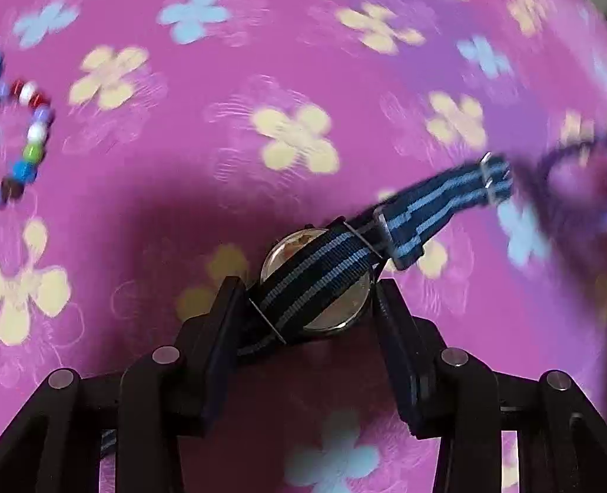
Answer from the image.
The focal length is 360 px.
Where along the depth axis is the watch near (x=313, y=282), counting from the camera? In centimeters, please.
Maybe 12.0 centimeters.
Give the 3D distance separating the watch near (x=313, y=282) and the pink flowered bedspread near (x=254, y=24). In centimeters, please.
It comes to 14.3 centimeters.
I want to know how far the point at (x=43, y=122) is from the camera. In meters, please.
Close to 0.127 meters.
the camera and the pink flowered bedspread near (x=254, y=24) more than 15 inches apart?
no
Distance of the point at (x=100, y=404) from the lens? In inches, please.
2.6 inches from the camera.
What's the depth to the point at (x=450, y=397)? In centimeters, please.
Its depth is about 7.1 centimeters.
